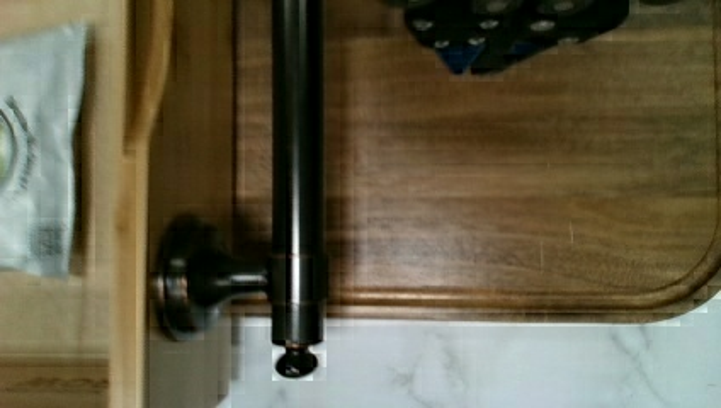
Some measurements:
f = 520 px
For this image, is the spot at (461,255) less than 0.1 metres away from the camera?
No.

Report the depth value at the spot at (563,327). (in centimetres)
27.9 centimetres.

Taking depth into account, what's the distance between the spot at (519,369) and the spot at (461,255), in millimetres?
70 millimetres.

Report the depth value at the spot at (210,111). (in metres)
0.253 metres.

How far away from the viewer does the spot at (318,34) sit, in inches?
8.7 inches.

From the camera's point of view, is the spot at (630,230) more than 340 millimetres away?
No.

